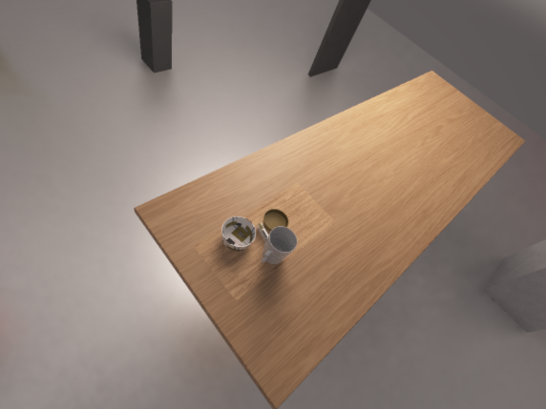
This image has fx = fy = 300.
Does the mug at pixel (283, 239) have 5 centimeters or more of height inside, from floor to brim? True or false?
true
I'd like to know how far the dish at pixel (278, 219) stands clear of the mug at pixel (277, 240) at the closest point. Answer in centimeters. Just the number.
4
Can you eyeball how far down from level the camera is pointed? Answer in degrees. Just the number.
52
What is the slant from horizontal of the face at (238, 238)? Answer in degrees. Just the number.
0
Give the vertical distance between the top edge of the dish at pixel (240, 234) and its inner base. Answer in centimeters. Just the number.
4
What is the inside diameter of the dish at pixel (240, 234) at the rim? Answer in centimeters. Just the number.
10
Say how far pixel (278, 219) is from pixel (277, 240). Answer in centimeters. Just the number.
9
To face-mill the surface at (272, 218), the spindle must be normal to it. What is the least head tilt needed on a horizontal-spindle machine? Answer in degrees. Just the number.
89
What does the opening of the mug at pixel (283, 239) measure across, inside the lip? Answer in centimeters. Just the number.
8
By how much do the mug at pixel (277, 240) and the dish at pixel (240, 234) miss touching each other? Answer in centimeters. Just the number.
3
